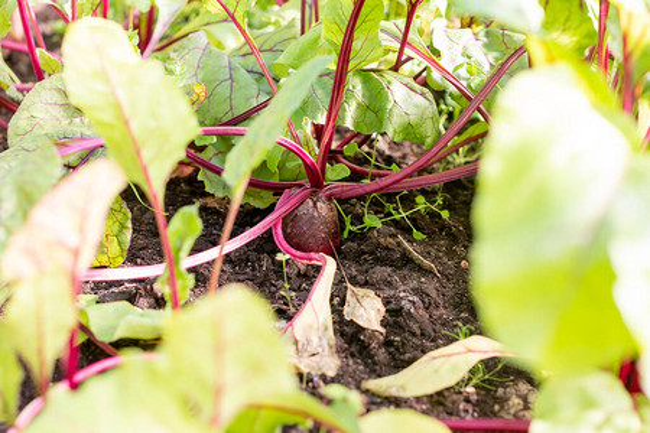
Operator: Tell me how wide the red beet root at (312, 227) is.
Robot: 2.0 inches
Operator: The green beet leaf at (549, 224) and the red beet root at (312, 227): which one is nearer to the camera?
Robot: the green beet leaf
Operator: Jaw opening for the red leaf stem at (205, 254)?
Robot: 0.3 inches
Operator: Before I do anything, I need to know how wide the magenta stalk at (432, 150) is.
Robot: 0.3 inches
